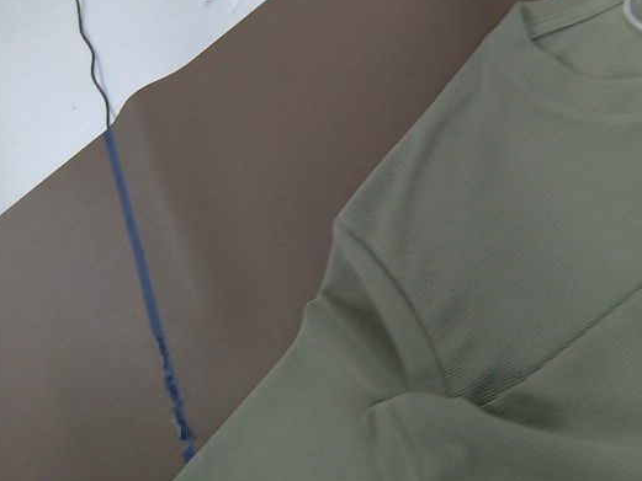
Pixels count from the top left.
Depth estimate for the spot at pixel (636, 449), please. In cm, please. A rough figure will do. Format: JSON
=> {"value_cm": 27}
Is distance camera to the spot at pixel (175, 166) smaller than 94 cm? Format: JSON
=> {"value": true}
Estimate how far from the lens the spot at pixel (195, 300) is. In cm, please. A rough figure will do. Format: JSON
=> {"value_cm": 43}
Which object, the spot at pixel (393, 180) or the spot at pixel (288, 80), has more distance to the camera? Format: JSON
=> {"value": "spot at pixel (288, 80)"}
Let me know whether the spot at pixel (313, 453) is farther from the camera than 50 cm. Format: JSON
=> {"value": false}
